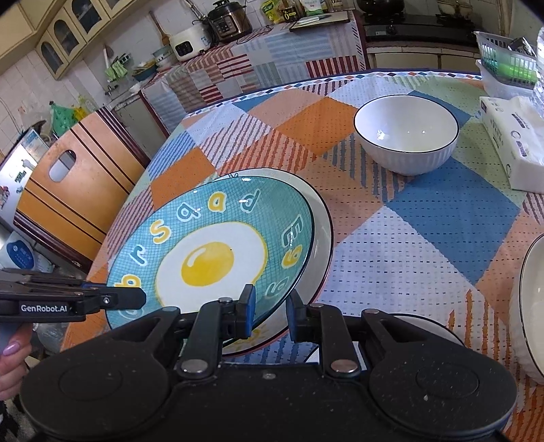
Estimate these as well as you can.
Input: does the camera sit more than 340cm from the spot at [88, 67]
True or false?
Output: false
Input: The white plate at [323, 221] is how far from the camera, in cm?
Output: 19.0cm
Input: What's farther from the viewpoint: the spot at [304, 30] or the spot at [205, 281]?
Output: the spot at [304, 30]
Input: camera to the spot at [240, 45] distance pls
Use cm.
Output: 99.7cm
